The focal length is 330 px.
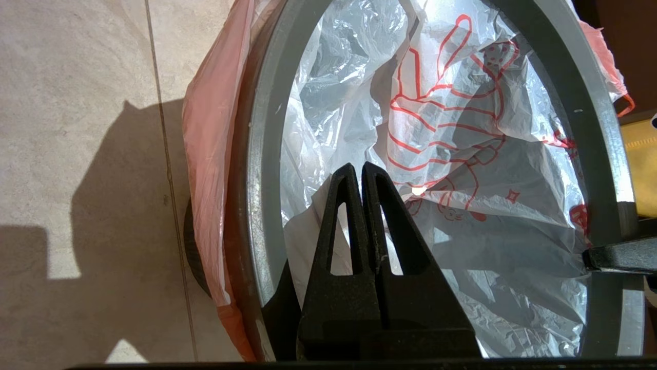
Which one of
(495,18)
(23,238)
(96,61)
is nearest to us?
(495,18)

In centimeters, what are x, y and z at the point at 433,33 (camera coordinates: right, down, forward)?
(6.0, -8.7, 18.7)

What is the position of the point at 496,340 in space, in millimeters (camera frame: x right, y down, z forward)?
(103, 92, 199)

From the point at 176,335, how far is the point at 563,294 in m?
0.315

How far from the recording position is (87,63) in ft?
1.077

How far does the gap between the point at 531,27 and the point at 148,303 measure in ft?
1.197

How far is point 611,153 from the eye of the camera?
7.62 inches

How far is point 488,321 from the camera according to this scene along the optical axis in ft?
0.682

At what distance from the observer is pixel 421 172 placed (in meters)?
0.233

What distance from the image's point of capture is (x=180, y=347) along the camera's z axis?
0.312 metres

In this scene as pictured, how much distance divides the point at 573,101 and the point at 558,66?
0.91 inches

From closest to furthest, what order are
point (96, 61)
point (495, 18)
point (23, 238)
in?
point (495, 18)
point (23, 238)
point (96, 61)

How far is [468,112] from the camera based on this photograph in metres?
0.224

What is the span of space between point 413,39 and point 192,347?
323 millimetres

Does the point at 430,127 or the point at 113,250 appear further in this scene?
the point at 113,250

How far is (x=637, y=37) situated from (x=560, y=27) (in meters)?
0.907

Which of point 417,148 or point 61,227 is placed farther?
point 61,227

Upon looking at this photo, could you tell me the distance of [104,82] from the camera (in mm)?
333

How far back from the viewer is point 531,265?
211 mm

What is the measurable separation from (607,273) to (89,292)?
38.1 cm

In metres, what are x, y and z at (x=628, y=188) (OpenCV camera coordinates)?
(0.178, 0.000, 0.194)

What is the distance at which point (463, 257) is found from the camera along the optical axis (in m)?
0.234

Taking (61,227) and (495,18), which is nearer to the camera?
(495,18)
